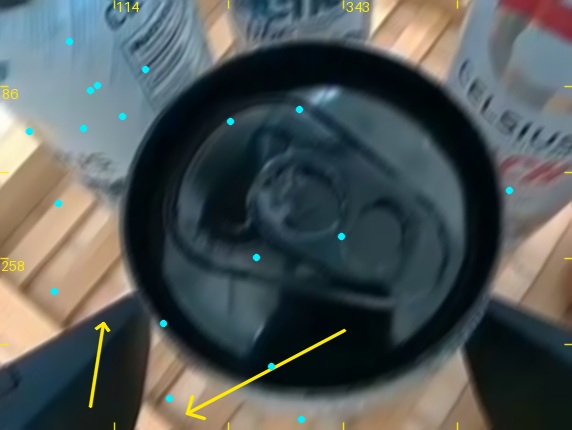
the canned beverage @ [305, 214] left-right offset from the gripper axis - 3 mm left.
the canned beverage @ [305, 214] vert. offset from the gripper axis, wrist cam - 26 mm up.
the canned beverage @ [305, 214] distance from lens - 84 mm.
